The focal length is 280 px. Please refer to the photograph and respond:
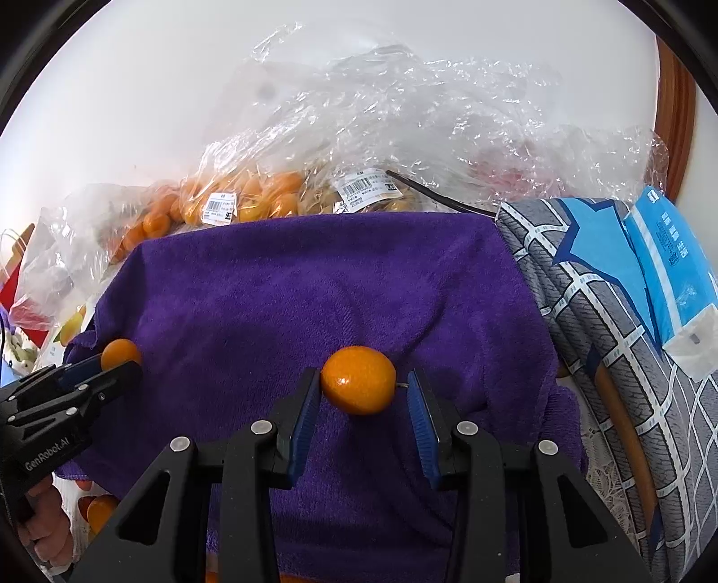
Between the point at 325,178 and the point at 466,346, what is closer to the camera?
the point at 466,346

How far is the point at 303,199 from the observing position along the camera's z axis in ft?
0.792

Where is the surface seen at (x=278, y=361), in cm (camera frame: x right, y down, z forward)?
(-5.0, 3.2, 15.3)

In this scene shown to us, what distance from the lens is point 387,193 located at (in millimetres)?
222

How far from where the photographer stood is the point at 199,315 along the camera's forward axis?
0.597ft

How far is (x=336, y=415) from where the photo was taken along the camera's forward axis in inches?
5.03

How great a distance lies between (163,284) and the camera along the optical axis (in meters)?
0.205

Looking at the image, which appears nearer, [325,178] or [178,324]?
[178,324]

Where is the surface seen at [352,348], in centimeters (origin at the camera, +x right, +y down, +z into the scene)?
(-0.5, 1.9, 12.0)

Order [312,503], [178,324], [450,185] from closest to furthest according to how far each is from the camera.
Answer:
[312,503]
[178,324]
[450,185]

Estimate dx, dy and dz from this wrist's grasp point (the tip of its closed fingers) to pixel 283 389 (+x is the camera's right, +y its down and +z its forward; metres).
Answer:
(-0.045, 0.009, 0.012)

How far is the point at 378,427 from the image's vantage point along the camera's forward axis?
12.2 centimetres

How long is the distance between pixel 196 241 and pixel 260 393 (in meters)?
0.149

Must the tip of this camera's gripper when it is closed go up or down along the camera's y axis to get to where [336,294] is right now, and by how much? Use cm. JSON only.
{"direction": "up", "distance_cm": 4.3}

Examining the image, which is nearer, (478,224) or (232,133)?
(478,224)

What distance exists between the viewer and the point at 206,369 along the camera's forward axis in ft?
0.497

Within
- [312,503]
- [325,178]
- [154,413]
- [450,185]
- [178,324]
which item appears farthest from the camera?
[325,178]

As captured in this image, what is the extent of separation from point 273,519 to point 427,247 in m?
0.184

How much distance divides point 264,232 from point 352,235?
0.227ft

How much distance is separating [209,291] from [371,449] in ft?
0.561

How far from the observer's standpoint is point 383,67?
0.701 feet

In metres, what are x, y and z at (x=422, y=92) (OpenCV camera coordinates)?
(0.060, -0.219, 0.218)

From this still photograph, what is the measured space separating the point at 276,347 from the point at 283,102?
272 millimetres

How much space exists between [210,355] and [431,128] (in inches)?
11.21

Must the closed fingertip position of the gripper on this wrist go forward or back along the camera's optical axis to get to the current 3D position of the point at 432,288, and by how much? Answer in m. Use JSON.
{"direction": "forward", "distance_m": 0.040}

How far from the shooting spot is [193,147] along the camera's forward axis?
28.3 centimetres

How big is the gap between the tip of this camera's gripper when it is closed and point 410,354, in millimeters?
32
